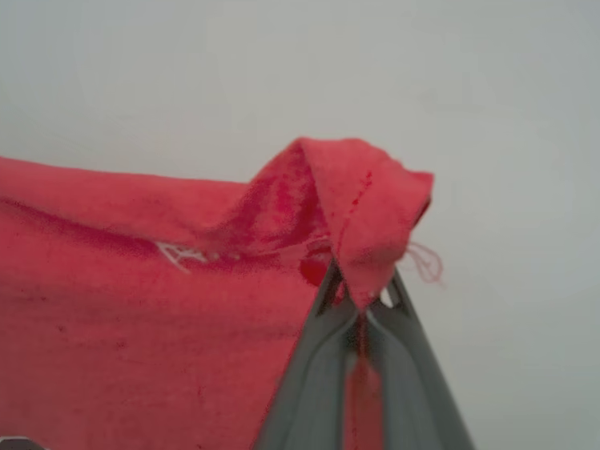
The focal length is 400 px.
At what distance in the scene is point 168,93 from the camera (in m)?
0.370

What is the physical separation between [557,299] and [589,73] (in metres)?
0.206

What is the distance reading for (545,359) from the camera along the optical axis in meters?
0.368

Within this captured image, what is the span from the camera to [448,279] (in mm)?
364

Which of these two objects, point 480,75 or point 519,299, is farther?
point 519,299

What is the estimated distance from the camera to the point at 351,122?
1.121 ft

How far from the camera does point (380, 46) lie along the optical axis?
0.319 m

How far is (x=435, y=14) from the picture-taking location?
11.74 inches

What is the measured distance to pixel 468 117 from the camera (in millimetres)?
318

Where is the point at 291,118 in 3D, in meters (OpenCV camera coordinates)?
(-0.007, -0.094, 0.353)

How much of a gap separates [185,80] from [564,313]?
1.373 ft

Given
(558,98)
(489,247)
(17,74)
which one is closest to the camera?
(558,98)

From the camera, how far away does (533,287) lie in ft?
1.137

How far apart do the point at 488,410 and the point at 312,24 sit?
1.405ft

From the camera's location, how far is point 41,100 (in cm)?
40.1

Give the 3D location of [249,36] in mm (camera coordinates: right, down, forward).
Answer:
(-42, -159, 342)

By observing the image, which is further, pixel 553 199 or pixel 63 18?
pixel 63 18

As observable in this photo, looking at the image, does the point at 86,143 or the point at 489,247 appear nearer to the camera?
the point at 489,247

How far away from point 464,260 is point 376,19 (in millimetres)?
226

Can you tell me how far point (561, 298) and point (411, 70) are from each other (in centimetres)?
25.8

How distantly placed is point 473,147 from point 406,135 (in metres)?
0.060

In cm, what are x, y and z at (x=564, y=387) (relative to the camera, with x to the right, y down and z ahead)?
(28.1, 17.5, 37.3)

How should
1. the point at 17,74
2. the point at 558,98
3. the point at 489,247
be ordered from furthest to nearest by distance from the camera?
the point at 17,74, the point at 489,247, the point at 558,98
